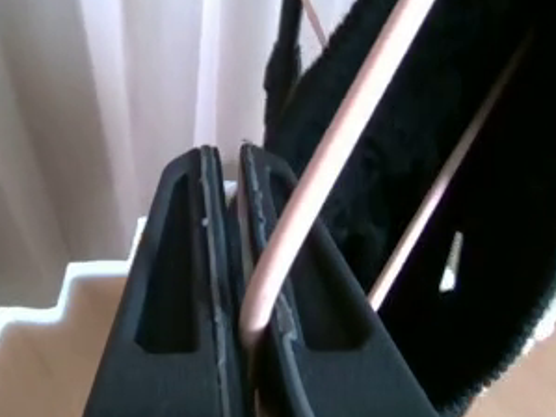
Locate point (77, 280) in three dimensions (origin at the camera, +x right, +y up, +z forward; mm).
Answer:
(-443, -157, 1288)

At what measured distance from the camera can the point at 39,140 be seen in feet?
2.95

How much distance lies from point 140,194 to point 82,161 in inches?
7.56

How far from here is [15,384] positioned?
1.13 m

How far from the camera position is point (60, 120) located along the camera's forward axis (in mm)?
887

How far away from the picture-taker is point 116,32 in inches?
32.89

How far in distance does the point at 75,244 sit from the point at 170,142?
0.933 ft

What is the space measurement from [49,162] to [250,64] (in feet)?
1.34

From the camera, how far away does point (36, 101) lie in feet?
2.75

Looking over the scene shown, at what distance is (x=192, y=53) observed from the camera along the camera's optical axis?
96.2 cm

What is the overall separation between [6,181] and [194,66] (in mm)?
357

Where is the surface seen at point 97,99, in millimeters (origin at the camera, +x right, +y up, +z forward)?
(-279, 169, 903)

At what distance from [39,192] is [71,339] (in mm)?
373

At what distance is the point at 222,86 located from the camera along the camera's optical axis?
1.11 meters

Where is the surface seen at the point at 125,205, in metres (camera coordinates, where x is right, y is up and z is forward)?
(-0.299, 0.006, 1.156)

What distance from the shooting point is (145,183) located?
1155 millimetres

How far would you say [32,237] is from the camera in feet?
3.41

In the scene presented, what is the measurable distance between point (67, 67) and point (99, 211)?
1.187 feet
